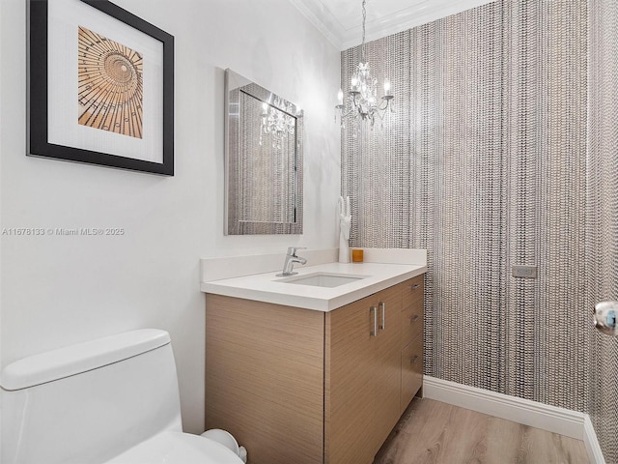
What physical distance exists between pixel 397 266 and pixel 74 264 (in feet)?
5.87

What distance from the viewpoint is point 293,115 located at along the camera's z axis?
6.75 feet

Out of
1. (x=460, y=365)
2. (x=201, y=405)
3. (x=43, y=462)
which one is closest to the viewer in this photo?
(x=43, y=462)

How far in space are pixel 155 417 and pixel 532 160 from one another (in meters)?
2.22

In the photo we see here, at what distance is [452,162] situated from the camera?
7.22 feet

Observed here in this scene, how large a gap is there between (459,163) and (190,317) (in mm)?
1811

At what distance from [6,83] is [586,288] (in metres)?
2.56

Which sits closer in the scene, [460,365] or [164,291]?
[164,291]

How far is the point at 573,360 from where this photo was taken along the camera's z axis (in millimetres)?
1870

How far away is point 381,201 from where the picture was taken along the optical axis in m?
2.45

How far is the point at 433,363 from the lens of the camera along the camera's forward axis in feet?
7.41

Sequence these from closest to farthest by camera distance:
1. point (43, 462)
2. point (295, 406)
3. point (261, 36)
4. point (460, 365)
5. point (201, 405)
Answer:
1. point (43, 462)
2. point (295, 406)
3. point (201, 405)
4. point (261, 36)
5. point (460, 365)

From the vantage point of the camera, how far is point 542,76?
195cm

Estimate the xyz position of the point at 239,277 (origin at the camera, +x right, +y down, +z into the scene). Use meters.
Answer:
(-0.33, 0.22, 1.65)

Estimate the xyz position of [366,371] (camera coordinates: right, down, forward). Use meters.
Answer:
(0.24, 0.58, 1.43)

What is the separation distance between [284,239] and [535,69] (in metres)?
1.75

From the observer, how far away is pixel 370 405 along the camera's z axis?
4.82 feet

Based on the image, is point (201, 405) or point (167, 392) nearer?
point (167, 392)

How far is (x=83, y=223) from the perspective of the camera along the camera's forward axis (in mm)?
1095

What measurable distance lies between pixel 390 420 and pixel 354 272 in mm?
767

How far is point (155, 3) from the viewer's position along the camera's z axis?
51.8 inches

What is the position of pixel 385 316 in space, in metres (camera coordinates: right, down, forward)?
(0.37, 0.40, 1.63)

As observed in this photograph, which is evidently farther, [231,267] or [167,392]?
[231,267]
